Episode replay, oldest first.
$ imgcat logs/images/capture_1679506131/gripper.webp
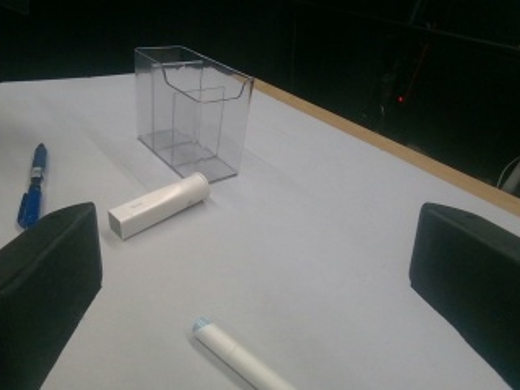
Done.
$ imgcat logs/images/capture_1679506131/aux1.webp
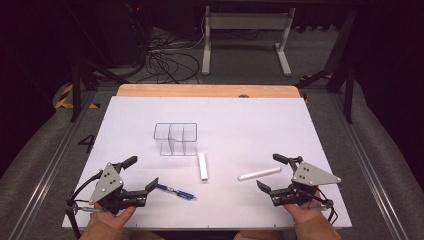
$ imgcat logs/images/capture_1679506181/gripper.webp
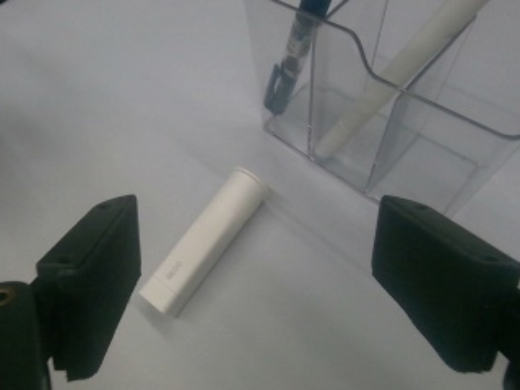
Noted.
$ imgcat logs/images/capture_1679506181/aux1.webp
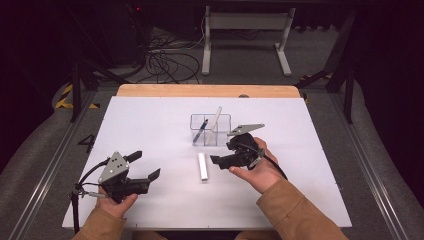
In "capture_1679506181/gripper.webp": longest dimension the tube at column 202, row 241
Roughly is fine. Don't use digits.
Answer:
Nine centimetres.
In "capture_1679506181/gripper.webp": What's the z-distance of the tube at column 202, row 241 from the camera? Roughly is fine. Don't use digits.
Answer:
Nineteen centimetres.
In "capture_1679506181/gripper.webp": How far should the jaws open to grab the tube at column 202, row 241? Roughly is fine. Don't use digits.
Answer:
Two centimetres.
